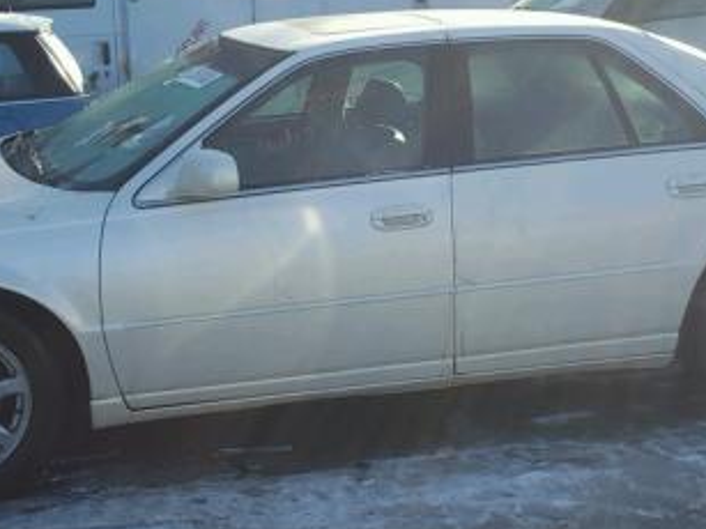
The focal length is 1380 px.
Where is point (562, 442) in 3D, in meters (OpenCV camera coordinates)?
(0.73, 0.62, 4.89)

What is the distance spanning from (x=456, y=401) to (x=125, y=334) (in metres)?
1.48

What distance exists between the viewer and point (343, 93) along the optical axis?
188 inches

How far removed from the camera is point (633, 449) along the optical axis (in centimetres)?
481

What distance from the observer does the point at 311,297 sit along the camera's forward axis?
451 cm

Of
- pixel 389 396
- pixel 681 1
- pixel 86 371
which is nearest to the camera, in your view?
pixel 86 371

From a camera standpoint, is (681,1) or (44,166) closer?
(44,166)

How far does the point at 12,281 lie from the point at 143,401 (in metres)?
0.59

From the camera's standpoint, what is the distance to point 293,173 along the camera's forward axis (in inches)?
180

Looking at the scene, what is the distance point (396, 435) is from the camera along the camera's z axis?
4953 mm

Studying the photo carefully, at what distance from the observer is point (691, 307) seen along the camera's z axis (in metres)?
4.99

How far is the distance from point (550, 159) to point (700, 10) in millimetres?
4575

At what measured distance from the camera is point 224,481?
4.55m

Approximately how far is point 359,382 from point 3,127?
3.20m

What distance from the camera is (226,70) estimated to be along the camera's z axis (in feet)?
16.1

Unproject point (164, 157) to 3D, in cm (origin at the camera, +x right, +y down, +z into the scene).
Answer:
(-61, -35, 448)

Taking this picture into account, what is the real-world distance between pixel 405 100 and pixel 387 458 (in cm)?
123

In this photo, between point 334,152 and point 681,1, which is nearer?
point 334,152

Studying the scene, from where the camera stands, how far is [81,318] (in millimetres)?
4333

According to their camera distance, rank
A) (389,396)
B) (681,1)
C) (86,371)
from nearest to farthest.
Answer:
1. (86,371)
2. (389,396)
3. (681,1)

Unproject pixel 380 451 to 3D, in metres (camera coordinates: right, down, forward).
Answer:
(0.09, 0.64, 4.80)

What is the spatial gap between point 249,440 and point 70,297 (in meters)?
0.96

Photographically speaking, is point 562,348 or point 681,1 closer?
point 562,348
